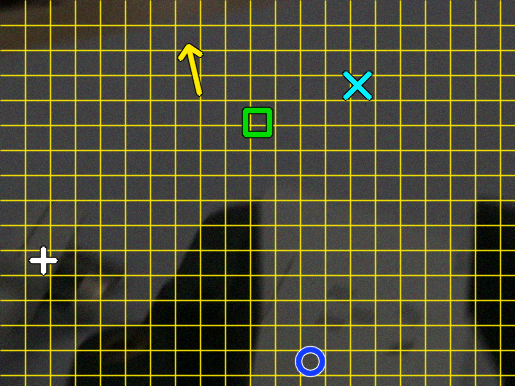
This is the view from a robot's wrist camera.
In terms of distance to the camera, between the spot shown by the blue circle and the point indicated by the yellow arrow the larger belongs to the point indicated by the yellow arrow.
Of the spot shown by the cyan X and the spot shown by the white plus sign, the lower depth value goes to the spot shown by the white plus sign.
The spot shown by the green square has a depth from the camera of 12 inches.
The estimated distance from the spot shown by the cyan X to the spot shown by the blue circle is 8 inches.
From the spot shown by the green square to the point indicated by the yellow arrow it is 3 inches.
